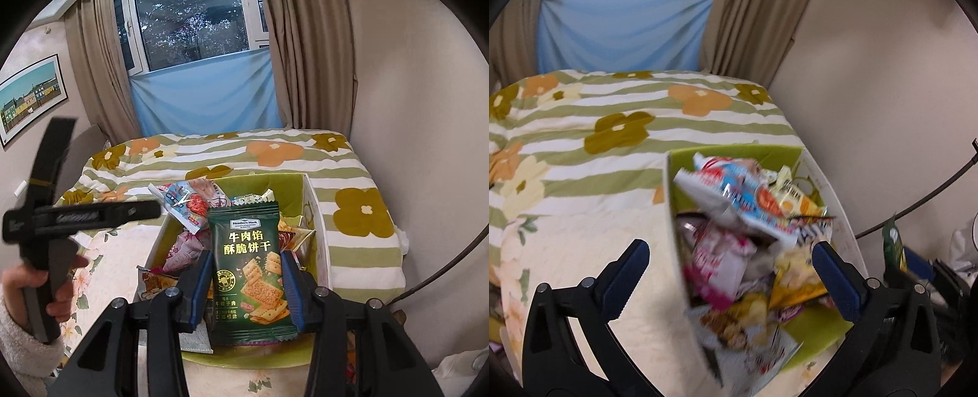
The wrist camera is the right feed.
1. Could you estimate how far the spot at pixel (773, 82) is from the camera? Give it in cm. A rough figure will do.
About 120 centimetres.
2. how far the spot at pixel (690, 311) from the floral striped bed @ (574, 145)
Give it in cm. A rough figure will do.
Approximately 73 centimetres.
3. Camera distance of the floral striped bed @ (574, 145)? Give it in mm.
It's about 525 millimetres away.
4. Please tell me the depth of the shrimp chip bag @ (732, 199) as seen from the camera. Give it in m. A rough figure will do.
The depth is 0.16 metres.
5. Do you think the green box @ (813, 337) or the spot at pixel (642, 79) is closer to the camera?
I'd say the green box @ (813, 337).
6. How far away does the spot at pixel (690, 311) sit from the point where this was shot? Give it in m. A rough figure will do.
It's roughly 0.16 metres from the lens.
